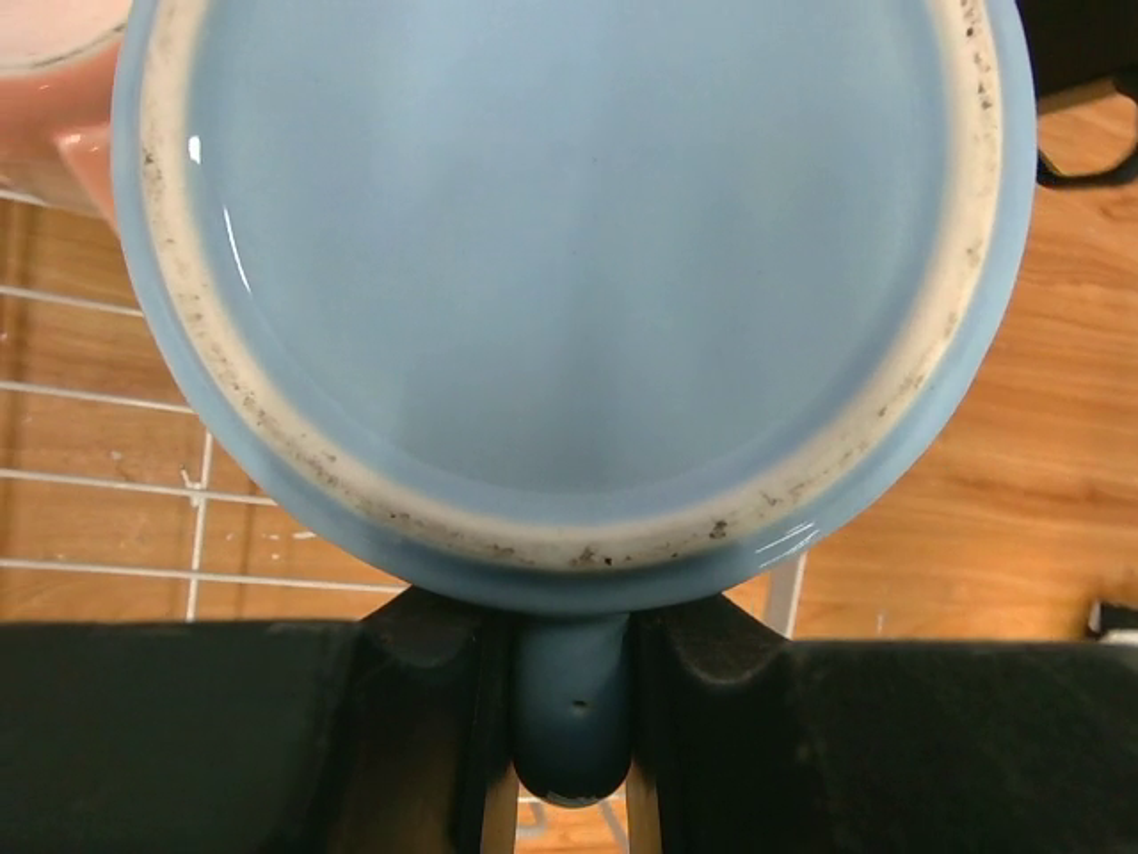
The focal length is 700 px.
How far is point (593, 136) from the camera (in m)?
0.078
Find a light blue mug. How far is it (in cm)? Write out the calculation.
Position in the image: (578, 301)
Edges: (189, 399), (959, 399)
Size in the image = 959 - 189 = 770 px
Real size ~ 8.5 cm
Distance = focal length * real size / size in the image = 700 * 8.5 / 770 = 7.7 cm
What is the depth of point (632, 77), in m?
0.078
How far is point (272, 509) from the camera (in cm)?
26.4
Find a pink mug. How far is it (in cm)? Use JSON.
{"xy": [57, 43], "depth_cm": 11.9}
